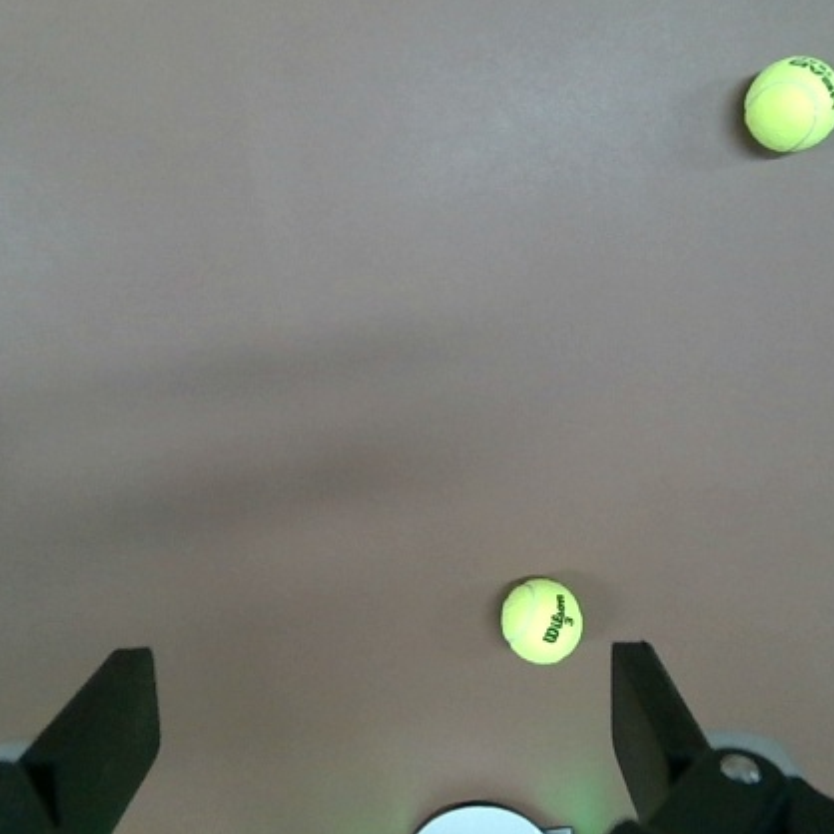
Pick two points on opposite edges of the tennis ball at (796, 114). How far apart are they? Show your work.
Physical size ~ 6.3 cm
Edges: (779, 63), (807, 146)
Size in the image = sqrt((807 - 779)**2 + (146 - 63)**2) = 88 px
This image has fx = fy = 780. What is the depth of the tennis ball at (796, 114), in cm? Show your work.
Distance = focal length * physical size / size in the image = 780 * 6.3 / 88 = 55.8 cm
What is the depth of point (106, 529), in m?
0.680
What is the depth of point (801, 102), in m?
0.546
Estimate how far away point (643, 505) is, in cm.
67.1
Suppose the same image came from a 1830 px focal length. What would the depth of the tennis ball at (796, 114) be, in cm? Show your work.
Distance = focal length * physical size / size in the image = 1830 * 6.3 / 88 = 131.0 cm
